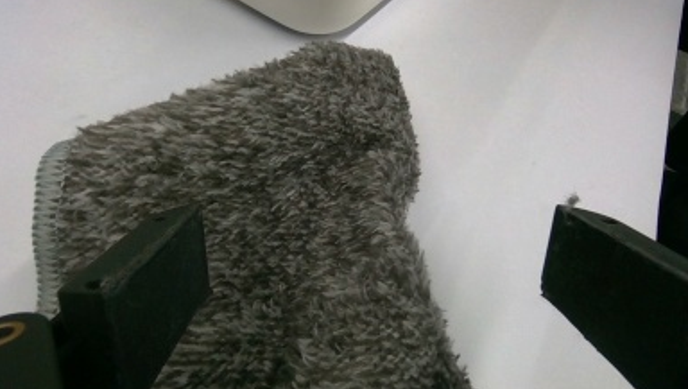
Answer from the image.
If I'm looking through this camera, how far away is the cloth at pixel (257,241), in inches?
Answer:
About 5 inches
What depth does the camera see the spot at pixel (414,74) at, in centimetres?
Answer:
About 22 centimetres
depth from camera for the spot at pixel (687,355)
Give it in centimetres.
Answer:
About 6 centimetres
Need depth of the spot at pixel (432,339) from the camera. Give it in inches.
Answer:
About 4 inches
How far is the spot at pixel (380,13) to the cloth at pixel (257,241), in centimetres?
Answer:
About 19 centimetres
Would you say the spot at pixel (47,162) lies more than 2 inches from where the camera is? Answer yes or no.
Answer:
Yes
